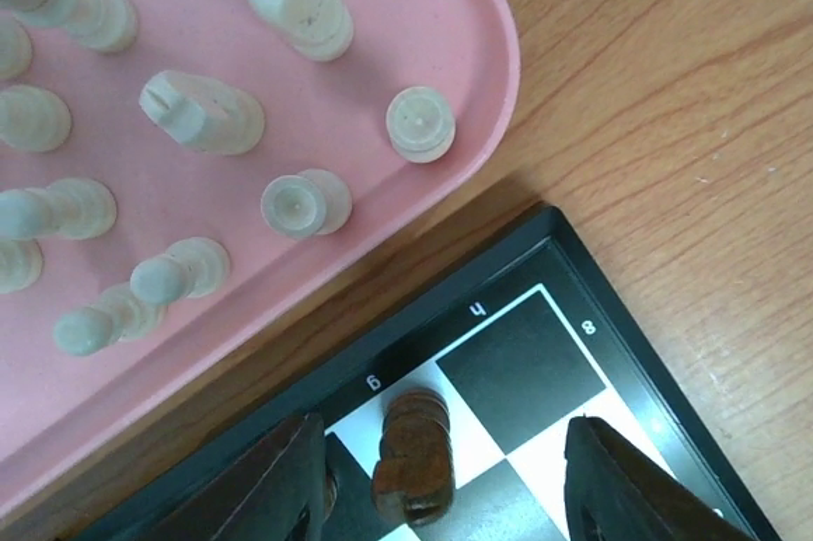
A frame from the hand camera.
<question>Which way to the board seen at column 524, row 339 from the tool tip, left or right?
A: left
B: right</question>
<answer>B: right</answer>
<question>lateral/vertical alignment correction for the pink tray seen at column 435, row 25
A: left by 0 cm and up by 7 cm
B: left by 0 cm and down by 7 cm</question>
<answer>A: left by 0 cm and up by 7 cm</answer>
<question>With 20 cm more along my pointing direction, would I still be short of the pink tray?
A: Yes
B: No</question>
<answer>B: No</answer>
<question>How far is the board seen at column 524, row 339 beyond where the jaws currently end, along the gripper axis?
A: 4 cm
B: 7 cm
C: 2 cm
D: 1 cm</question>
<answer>A: 4 cm</answer>
